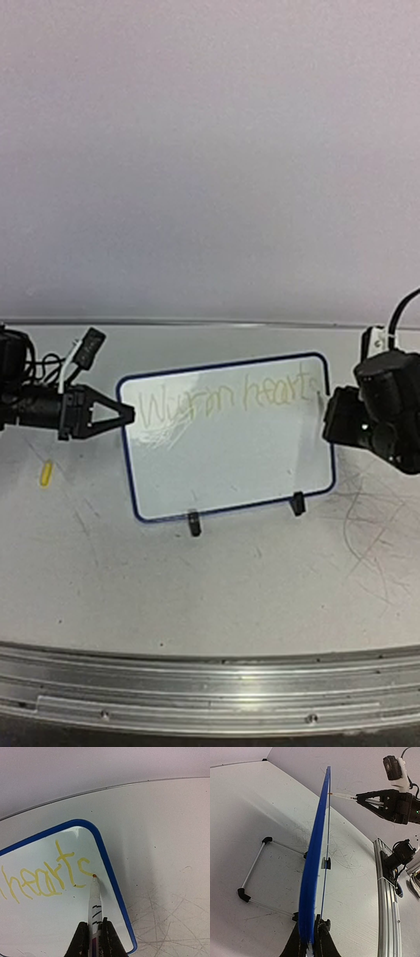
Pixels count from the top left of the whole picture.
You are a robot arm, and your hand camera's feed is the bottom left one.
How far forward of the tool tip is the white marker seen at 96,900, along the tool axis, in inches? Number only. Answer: 0.8
